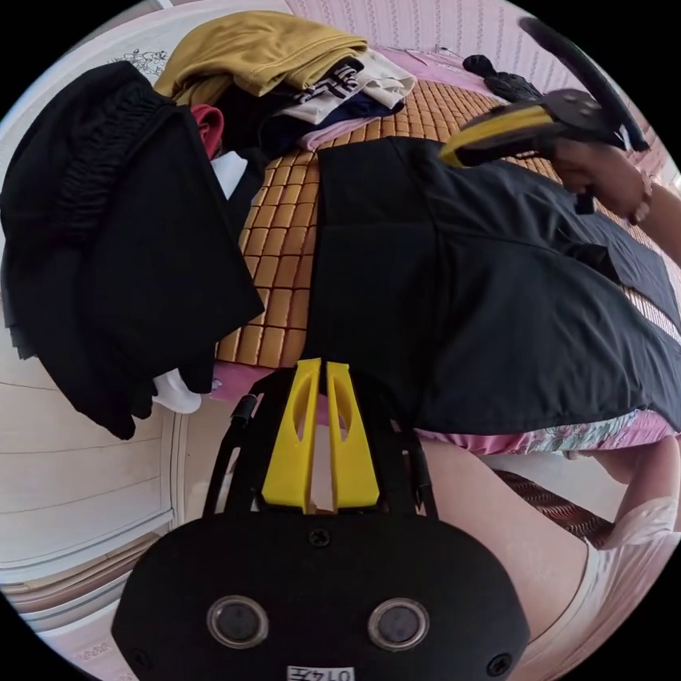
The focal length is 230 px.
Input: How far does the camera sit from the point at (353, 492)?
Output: 5.9 cm.
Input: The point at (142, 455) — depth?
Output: 56.1 cm.
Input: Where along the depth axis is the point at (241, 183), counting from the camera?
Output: 22.4 cm.
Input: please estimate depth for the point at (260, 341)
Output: 21.7 cm.
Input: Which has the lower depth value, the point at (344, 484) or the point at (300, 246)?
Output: The point at (344, 484).
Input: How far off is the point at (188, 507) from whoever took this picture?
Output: 74.3 cm.
